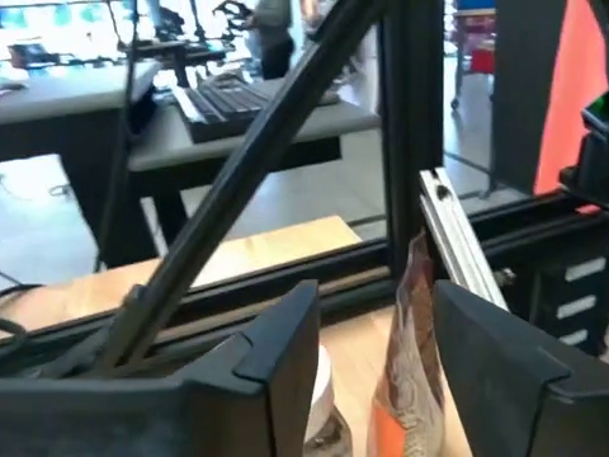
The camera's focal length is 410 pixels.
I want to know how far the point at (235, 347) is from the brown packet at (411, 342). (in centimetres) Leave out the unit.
7.6
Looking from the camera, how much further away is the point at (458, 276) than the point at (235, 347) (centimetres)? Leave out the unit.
18.9
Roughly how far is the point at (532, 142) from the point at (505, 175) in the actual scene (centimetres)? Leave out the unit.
27.2
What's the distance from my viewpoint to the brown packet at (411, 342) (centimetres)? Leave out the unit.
12.9
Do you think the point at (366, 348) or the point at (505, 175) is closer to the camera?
point at (366, 348)
